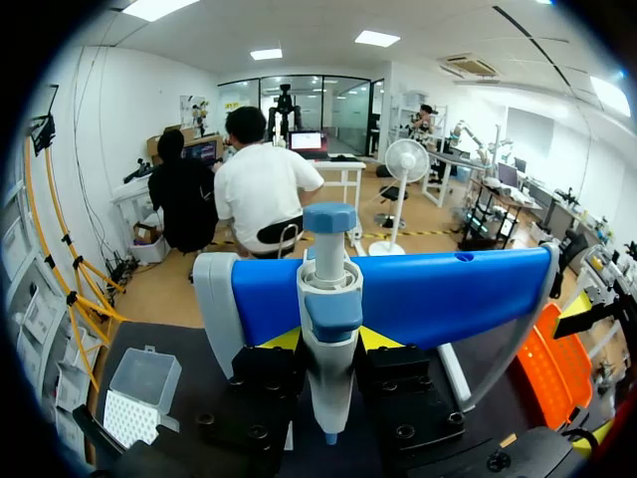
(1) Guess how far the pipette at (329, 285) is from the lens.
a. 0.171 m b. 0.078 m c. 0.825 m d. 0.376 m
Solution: b
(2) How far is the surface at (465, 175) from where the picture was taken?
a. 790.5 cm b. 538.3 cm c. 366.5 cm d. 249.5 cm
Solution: c
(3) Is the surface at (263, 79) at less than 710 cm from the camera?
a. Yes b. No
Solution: a
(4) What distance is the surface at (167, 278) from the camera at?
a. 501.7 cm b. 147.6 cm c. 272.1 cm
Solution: b
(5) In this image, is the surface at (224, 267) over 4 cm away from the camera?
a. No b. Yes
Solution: b
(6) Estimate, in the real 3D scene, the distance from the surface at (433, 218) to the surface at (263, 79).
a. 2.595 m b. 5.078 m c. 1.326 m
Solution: b
